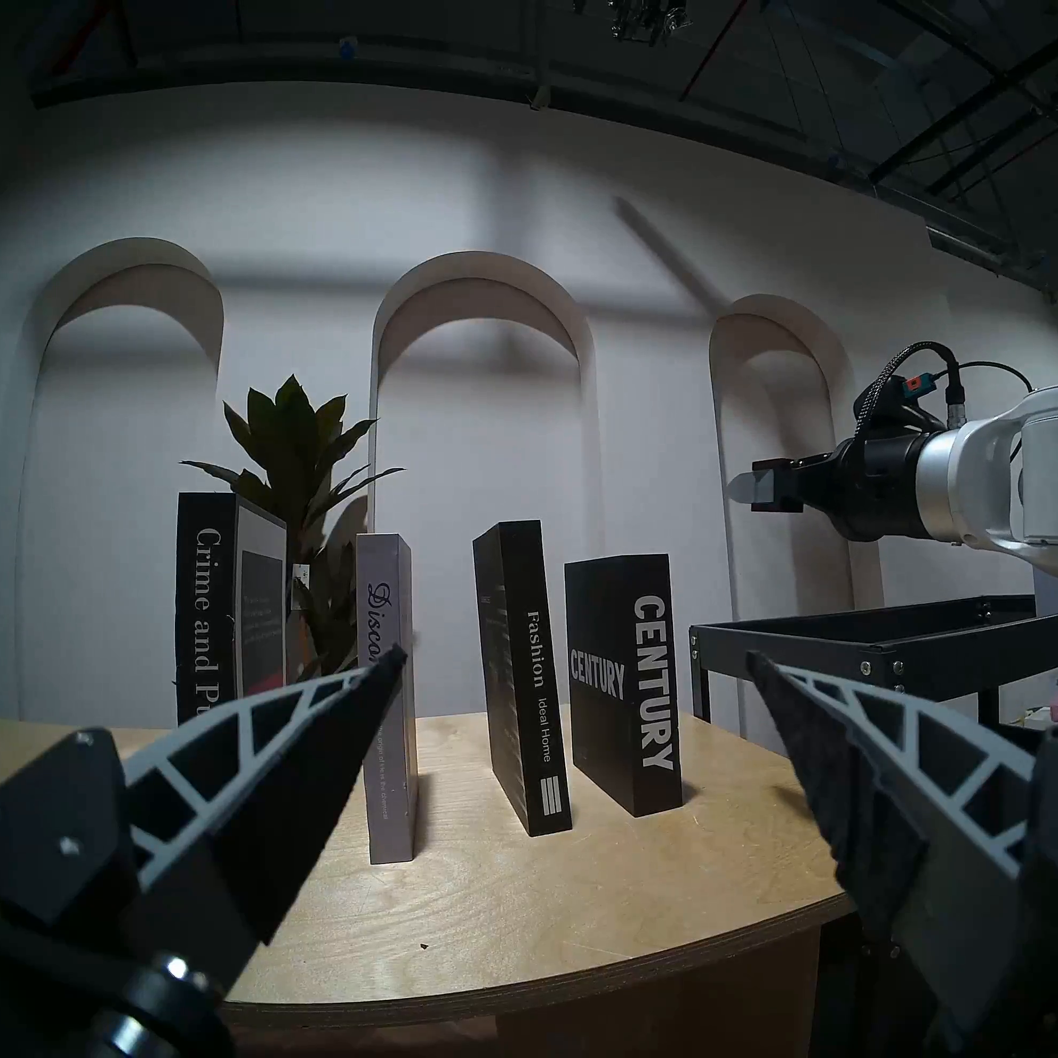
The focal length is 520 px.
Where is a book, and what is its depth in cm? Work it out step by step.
Pixel: (382, 552)
Endpoints: (382, 534), (391, 862)
Span in pixels = √((391 − 382)² + (862 − 534)²) = 328 px
Actual span ≈ 23.8 cm
Depth = focal length × actual span ÷ span in pixels = 520 × 23.8 ÷ 328 = 37.7 cm
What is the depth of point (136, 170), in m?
1.491
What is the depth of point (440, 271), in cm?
189.3
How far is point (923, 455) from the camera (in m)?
0.313
